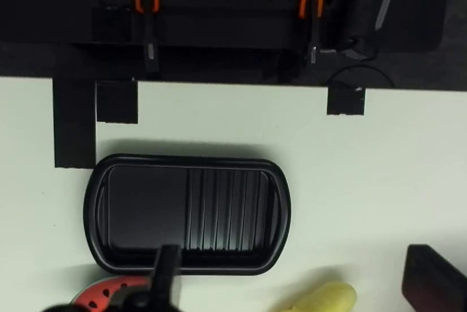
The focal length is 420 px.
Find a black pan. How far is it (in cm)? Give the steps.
Position in the image: (185, 213)
Opposite edges: (83, 213), (291, 215)
Span in the image = √((291 - 83)² + (215 - 213)²) = 208 px
Real span ≈ 26.4 cm
Depth = focal length · real span / span in the image = 420 · 26.4 / 208 = 53.3 cm
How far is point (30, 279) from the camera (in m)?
0.549
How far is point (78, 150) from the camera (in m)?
0.524
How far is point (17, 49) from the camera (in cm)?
112.4
